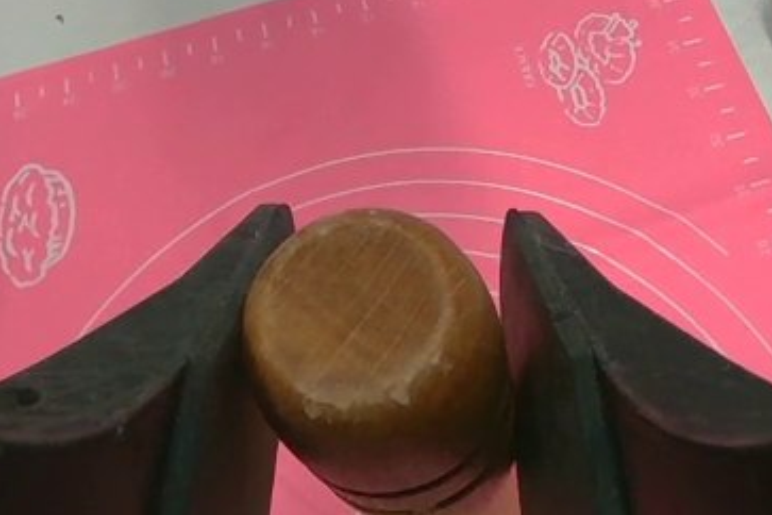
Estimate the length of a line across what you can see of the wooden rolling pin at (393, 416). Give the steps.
Actual size: about 2.5 cm
Endpoints: (281, 436), (511, 396)
Apparent size = sqrt((511 - 281)^2 + (436 - 396)^2) = 233 px
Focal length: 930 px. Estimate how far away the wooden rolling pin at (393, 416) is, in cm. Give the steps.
Depth = focal length * actual size / apparent size = 930 * 2.5 / 233 = 10.0 cm
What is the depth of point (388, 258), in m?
0.10
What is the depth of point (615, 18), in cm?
33.4
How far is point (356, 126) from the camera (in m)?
0.33
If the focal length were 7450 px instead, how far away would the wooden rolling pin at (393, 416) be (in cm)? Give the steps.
Depth = focal length * actual size / apparent size = 7450 * 2.5 / 233 = 79.9 cm
